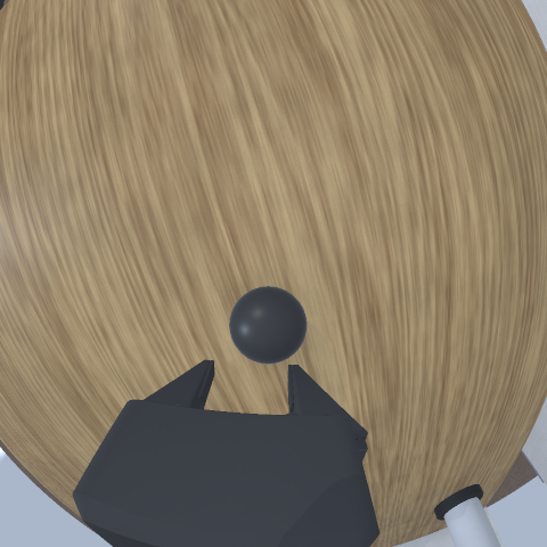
Q: I'd like the distance from the camera to point (x=324, y=351). I need it in inches.
A: 7.0
Q: In this picture, how far from the camera is point (x=383, y=92)? I need it in inches.
A: 5.1
Q: Give me the direct distance from point (x=424, y=499) to the ball seen at (x=268, y=325). I need it in inches.
A: 15.7
Q: Point (x=248, y=385) further away than the ball seen at (x=268, y=325)? (Y/N)
A: Y
Q: how far away is point (x=324, y=351) from point (x=13, y=275)
I need it in inches.
A: 10.8
